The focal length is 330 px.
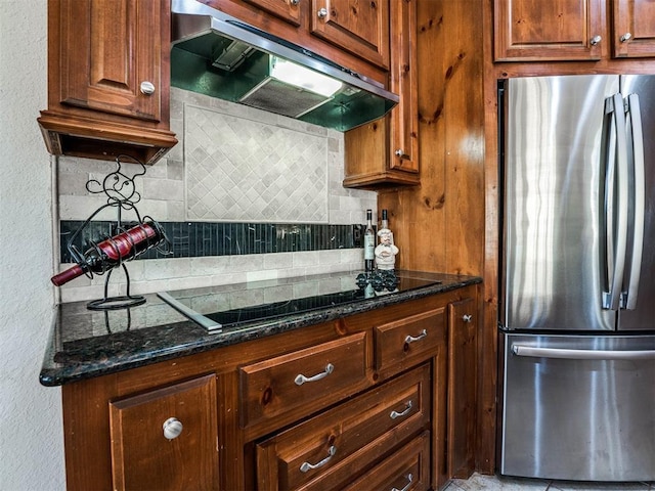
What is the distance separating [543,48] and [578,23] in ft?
0.62

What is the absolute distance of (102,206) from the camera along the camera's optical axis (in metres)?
1.11

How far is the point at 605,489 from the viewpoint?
156 centimetres

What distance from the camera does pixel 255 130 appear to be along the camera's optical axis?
5.00 feet

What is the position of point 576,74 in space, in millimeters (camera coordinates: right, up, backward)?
(1153, 793, -1542)

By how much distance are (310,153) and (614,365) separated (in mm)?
1713

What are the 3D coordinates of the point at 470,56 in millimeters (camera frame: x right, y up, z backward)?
(687, 909, -1604)

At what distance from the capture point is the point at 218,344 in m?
0.71

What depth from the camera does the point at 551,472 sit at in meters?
1.55

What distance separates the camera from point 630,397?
149 cm

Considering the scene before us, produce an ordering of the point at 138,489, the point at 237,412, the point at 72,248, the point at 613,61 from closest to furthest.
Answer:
the point at 138,489 < the point at 237,412 < the point at 72,248 < the point at 613,61

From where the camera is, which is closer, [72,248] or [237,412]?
[237,412]

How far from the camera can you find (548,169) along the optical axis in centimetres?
147

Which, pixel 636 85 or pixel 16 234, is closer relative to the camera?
pixel 16 234

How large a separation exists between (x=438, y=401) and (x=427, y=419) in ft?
0.29

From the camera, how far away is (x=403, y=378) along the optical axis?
47.8 inches

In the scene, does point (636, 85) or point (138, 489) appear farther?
point (636, 85)

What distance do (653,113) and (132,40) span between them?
6.60ft

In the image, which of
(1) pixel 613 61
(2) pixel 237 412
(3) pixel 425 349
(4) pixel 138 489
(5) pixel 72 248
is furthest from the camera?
(1) pixel 613 61

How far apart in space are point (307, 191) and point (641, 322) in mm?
1622

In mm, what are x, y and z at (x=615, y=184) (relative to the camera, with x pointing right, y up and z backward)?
(1226, 259, -1419)

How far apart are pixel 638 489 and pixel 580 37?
82.7 inches

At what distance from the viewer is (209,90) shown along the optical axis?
1.35 m
